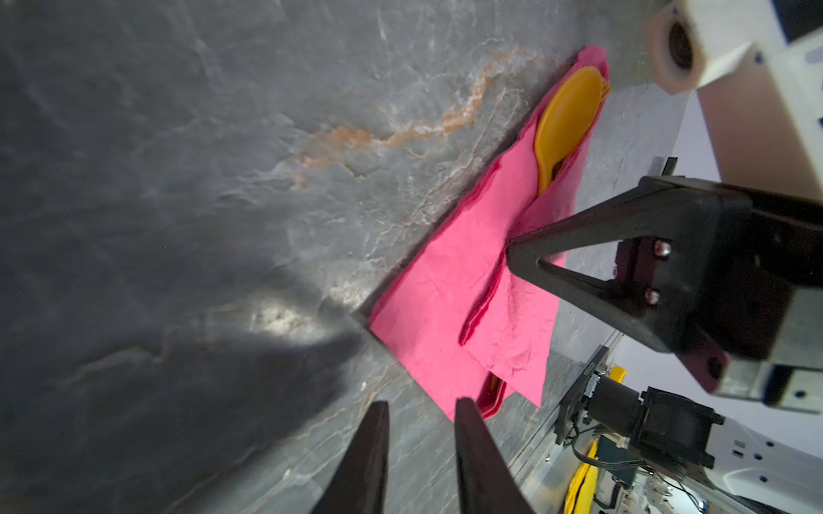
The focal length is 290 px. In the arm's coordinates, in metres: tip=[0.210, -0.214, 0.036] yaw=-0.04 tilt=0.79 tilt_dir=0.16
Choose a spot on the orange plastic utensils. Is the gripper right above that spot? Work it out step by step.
Orange plastic utensils: pixel (560, 133)
Where the gripper would land: (369, 380)
Error right in the image: about 0.116 m
Error up in the image: about 0.085 m
Image right, in the arm's axes = (cos(yaw), sin(yaw)) = (cos(-0.04), sin(-0.04)) = (0.999, -0.040)
Image up, in the arm's axes = (-sin(yaw), cos(yaw)) = (0.040, 0.999)
Move = error right * image right + error up * image up = 0.116 * (0.999, -0.040) + 0.085 * (0.040, 0.999) = (0.119, 0.080) m
New position = tip + move = (0.210, -0.214) + (0.119, 0.080) = (0.329, -0.134) m
Length of the move = sqrt(0.119^2 + 0.080^2) = 0.143 m
Lined up (within 0.02 m)? 0.143 >= 0.02, so no
